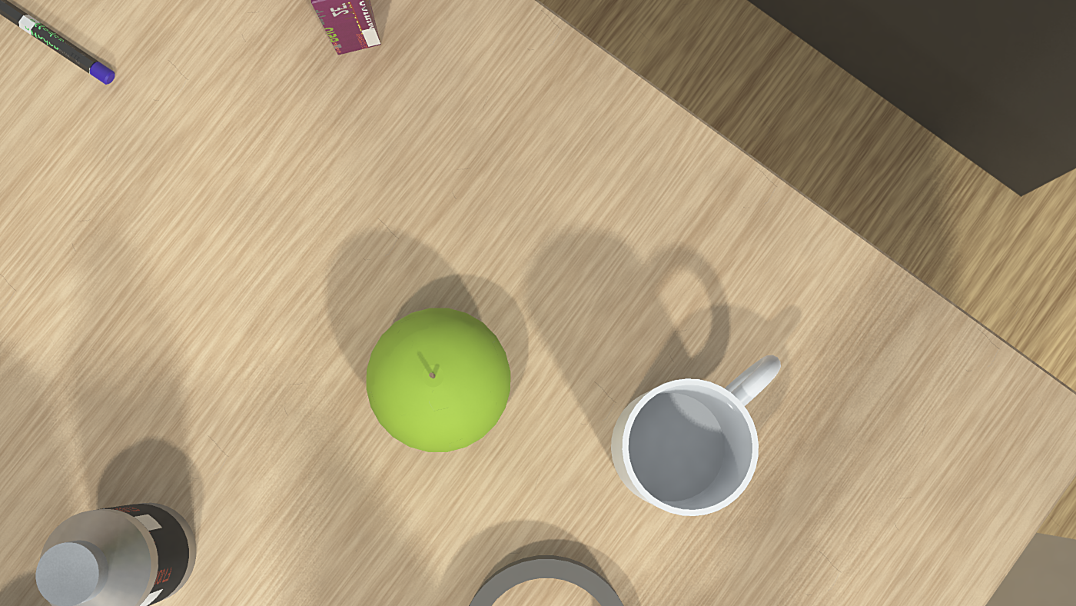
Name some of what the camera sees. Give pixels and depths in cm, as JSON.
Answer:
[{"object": "bottle", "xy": [117, 557], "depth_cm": 59.3}]

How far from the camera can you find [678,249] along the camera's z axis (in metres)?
0.71

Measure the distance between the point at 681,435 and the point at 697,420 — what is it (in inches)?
0.51

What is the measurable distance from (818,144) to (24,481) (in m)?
0.96

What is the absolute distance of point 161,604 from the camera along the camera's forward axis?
685 mm

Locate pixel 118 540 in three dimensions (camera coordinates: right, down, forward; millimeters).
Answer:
(-208, 118, 598)

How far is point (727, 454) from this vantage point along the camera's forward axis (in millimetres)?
678

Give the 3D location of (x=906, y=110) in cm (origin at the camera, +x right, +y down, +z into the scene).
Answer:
(42.0, -21.9, 137.3)

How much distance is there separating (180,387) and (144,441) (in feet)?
0.12

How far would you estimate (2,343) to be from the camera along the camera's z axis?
2.306 feet

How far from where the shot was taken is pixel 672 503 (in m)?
0.66

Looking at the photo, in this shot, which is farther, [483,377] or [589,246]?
[589,246]

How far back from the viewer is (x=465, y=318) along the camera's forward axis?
65.0cm

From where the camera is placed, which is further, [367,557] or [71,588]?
[367,557]

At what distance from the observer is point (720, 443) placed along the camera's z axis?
691mm

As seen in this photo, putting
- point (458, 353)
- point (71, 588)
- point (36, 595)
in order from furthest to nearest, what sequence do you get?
point (36, 595) > point (458, 353) > point (71, 588)

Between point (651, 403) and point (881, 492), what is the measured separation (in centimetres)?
14.1

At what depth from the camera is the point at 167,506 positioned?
69.1 centimetres
